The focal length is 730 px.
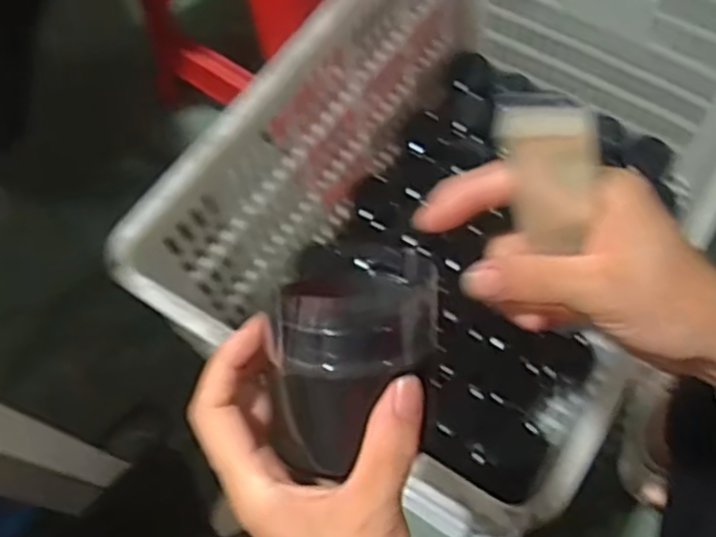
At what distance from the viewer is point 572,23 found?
0.891m

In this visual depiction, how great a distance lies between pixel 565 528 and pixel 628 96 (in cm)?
54.8

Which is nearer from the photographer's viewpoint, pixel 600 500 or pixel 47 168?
pixel 600 500

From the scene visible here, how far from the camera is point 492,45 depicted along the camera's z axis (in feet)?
3.215

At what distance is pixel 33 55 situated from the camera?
3.189ft

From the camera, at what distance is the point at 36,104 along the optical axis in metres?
1.011

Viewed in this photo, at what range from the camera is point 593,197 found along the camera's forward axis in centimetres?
27.5

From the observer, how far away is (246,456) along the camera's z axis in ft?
0.951

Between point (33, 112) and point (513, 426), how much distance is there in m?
0.743

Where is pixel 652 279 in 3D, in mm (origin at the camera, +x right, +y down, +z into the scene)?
(111, 4, 268)

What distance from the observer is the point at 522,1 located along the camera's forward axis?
35.51 inches

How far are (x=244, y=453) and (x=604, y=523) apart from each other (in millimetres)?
661

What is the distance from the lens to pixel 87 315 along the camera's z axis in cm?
104.2

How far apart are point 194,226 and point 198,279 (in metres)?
0.075

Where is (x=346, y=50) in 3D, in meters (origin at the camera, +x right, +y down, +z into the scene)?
(-0.011, -0.238, 0.794)

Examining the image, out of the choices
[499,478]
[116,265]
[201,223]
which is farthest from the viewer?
[499,478]

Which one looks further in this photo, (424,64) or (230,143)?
(424,64)

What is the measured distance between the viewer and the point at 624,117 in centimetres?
95.4

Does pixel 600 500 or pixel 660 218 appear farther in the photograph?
pixel 600 500

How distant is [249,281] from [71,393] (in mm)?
305

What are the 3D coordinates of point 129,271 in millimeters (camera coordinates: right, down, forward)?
(-187, 1, 625)

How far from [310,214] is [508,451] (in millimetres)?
363

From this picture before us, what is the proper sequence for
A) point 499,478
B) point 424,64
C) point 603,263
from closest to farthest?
point 603,263 < point 499,478 < point 424,64
